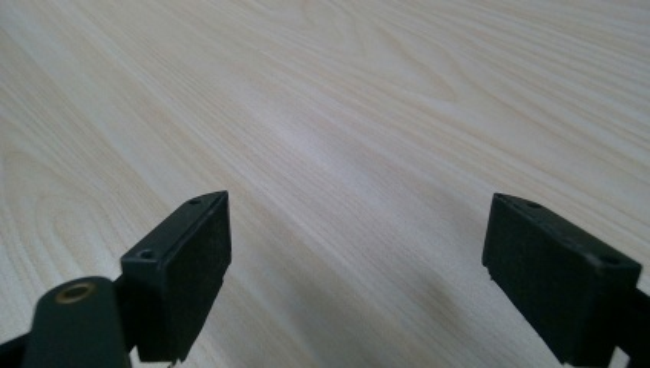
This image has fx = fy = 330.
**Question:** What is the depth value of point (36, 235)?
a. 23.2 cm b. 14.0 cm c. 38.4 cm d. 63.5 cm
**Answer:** b. 14.0 cm

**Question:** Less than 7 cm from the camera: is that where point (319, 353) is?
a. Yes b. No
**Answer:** b. No

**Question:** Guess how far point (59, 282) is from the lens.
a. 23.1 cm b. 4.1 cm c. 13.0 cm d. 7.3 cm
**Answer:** c. 13.0 cm

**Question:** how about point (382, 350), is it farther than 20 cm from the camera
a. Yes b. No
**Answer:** b. No

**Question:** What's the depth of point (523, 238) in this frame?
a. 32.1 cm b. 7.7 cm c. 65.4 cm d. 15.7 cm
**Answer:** b. 7.7 cm

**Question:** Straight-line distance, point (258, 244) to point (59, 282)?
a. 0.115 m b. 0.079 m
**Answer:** b. 0.079 m

